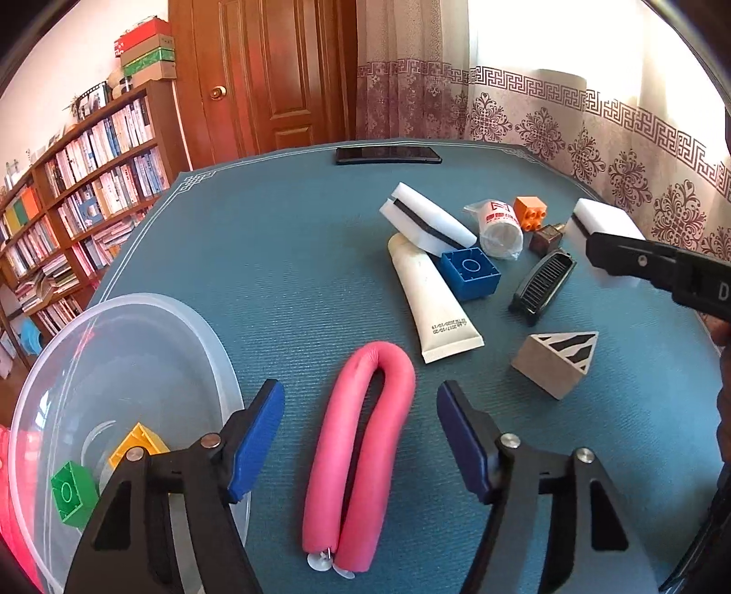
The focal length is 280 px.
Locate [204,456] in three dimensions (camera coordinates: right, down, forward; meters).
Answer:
(-0.044, 0.041, 0.063)

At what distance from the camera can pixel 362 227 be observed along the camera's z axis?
25.0 cm

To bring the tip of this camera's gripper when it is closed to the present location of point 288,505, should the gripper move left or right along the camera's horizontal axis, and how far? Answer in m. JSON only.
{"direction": "left", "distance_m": 0.032}

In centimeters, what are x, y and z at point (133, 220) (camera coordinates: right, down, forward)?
(-106.2, -43.1, 94.2)

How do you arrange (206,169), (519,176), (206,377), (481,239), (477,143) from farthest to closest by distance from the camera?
1. (477,143)
2. (206,169)
3. (519,176)
4. (481,239)
5. (206,377)

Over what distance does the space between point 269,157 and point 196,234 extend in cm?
26.3

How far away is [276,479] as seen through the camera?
11.1 cm

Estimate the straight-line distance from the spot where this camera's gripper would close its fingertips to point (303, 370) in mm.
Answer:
39

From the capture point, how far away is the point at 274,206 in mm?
294

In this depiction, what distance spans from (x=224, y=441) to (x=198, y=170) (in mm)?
583

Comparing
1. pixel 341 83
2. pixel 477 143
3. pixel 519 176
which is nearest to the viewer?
pixel 519 176

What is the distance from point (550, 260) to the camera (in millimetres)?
193

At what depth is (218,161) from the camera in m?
1.045

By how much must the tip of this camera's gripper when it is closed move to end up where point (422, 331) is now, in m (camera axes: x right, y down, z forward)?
(0.035, -0.024, 0.025)

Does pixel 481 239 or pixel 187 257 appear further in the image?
pixel 187 257

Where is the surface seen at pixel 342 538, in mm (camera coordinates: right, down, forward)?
(-7, 87, 82)

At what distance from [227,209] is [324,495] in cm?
32.8

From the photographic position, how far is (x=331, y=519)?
0.087 m

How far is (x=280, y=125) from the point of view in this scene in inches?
40.08

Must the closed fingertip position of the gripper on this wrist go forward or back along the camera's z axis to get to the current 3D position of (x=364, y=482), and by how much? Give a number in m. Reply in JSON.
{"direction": "back", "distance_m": 0.033}

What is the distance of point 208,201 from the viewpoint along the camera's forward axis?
330mm

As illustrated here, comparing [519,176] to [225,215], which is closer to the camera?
[225,215]

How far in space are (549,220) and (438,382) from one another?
263mm

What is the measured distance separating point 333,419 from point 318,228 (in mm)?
187

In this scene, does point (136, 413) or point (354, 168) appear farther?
point (354, 168)

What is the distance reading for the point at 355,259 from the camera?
218 millimetres

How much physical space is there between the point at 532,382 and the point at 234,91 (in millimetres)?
1367
